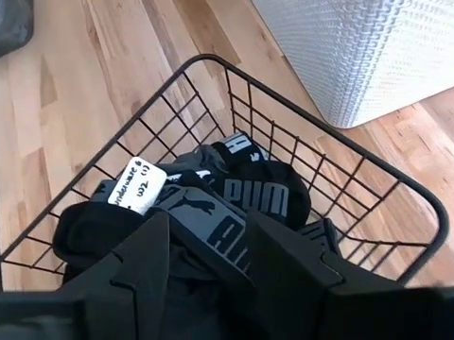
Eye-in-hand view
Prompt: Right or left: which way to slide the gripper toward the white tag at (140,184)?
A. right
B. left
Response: B

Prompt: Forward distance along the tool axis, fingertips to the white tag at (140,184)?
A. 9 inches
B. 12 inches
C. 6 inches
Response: C

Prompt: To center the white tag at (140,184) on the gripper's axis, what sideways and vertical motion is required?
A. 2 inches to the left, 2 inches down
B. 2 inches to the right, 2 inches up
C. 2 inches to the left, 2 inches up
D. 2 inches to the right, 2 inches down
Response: A

